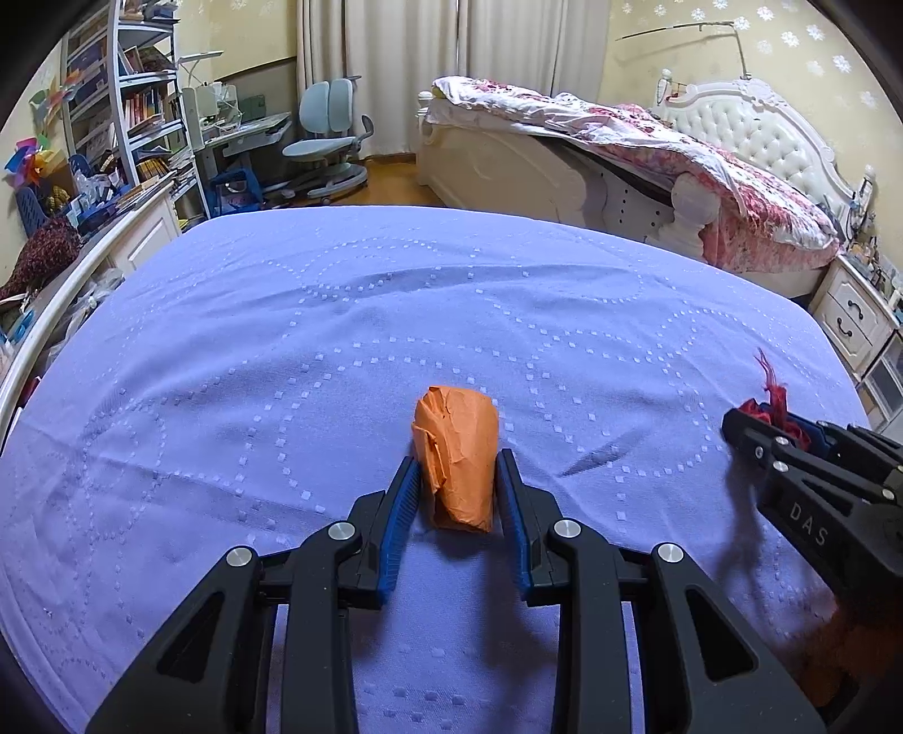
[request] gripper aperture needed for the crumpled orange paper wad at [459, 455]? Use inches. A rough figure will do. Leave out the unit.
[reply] 1
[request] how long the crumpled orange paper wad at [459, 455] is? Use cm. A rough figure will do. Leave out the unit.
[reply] 5
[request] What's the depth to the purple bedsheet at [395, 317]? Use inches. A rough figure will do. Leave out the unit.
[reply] 7
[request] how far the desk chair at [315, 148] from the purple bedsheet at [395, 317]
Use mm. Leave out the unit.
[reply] 2024
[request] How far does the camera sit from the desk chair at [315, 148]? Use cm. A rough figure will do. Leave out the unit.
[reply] 155
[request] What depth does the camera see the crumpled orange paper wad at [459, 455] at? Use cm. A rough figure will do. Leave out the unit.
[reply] 11
